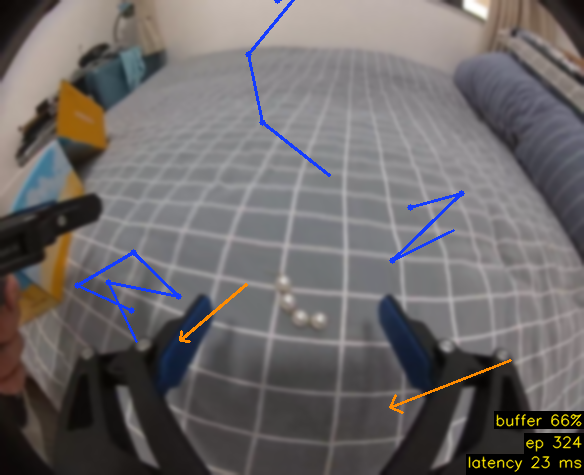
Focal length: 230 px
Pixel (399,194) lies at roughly 23.2 cm from the camera.
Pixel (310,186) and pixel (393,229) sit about 9.7 cm from each other.
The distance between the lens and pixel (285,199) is 22.2 cm.
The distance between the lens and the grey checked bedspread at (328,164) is 26.3 cm.
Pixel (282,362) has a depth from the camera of 13.5 cm.
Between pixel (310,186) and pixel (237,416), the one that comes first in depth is pixel (237,416).
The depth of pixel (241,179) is 24.5 cm.
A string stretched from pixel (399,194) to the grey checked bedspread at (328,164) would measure 9.1 cm.
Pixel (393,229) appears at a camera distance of 20.1 cm.
